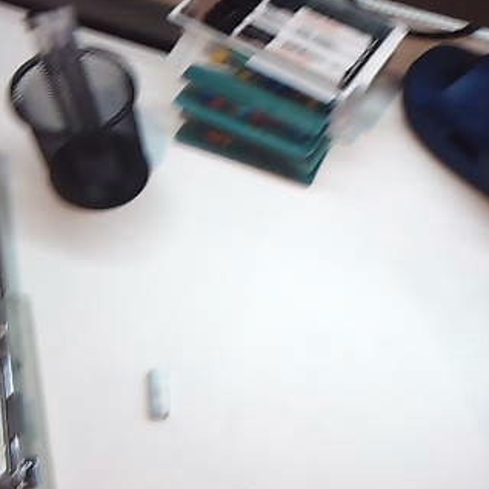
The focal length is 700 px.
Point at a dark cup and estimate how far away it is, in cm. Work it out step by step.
Position in the image: (96, 159)
Edge pixels: (36, 139), (136, 121)
Span in the image = sqrt((136 - 36)^2 + (139 - 121)^2) = 102 px
Physical span ≈ 7.1 cm
Distance = focal length * physical span / span in the image = 700 * 7.1 / 102 = 48.7 cm
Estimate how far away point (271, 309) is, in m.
0.534
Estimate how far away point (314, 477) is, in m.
0.471
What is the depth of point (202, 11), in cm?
58.7
